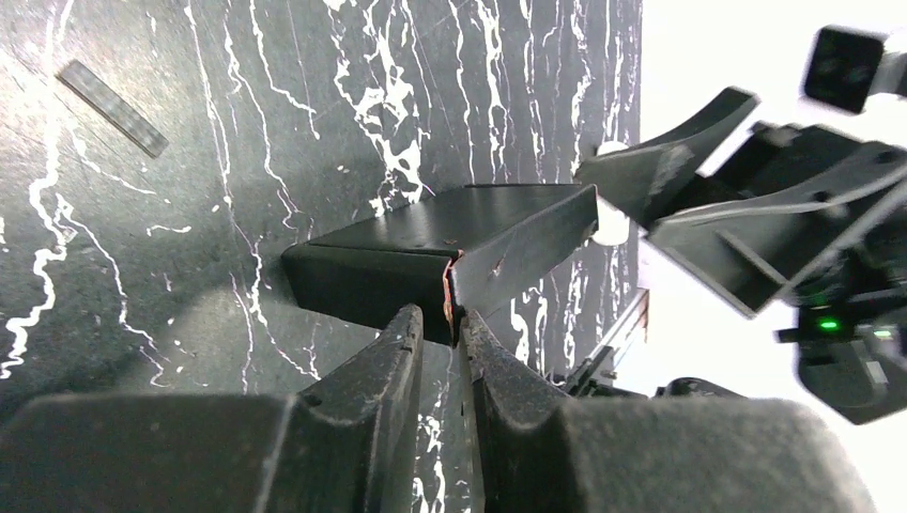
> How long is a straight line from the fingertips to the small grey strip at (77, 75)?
12.1 cm
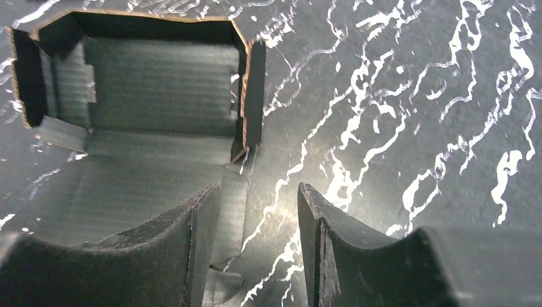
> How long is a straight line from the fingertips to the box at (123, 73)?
16.7 cm
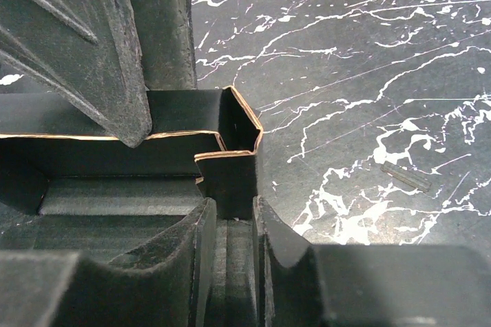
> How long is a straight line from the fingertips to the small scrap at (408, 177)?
11.1 cm
